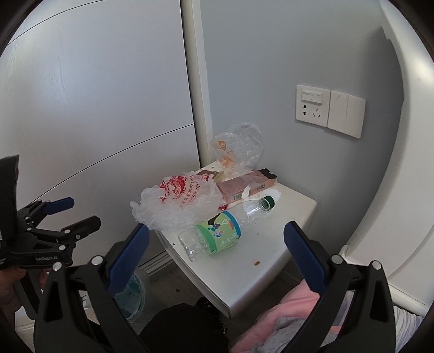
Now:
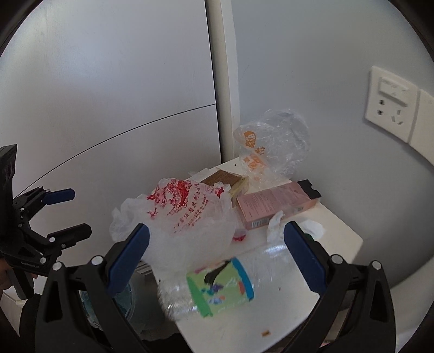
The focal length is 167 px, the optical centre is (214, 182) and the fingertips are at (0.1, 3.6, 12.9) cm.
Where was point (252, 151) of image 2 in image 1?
[224, 153]
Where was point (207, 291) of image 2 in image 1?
[211, 228]
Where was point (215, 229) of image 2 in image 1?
[208, 200]
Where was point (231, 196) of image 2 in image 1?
[214, 181]
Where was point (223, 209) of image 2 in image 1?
[211, 188]
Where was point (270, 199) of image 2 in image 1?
[240, 181]
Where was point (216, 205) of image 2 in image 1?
[205, 188]
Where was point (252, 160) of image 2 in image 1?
[225, 161]
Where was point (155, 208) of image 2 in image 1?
[165, 194]
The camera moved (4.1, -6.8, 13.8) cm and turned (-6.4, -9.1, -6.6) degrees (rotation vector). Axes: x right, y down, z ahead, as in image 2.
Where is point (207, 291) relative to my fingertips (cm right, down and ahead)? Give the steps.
Same point in image 1: (211, 228)
Lens distortion: too large to triangulate
Estimated depth: about 15.5 cm
Right of the camera: about -0.8 cm
Down from the camera: about 11.9 cm
From the fingertips = (right, down, depth) - fingertips = (-0.8, 11.9, 15.5) - (0.1, 3.6, 12.9) = (-0.9, 8.3, 2.6) cm
Between the fingers? no
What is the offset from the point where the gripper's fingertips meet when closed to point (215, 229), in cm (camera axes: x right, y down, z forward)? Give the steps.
Same point in image 1: (208, 200)
Lens distortion: small
With the camera's turn undone = (208, 200) rotated by (6.4, 9.1, 6.6) degrees = (234, 182)
Shift in y = 182 - 229 = -47 px
Pixels from centre = 182 - 182 = 0 px
Depth = (focal length * move down - pixels from centre * move ahead) / shift = (167 * (-6.8) - 0 * 13.8) / (-47) = (-1135.6 - 0) / (-47) = -1135.6 / (-47) = 24.2 cm
Right of the camera: about 0.1 cm
Down from the camera: about 7.1 cm
From the fingertips = (right, down, depth) - fingertips = (0.1, 7.1, 24.2) - (0.1, 3.6, 12.9) = (0.0, 3.5, 11.3) cm
Between the fingers? no
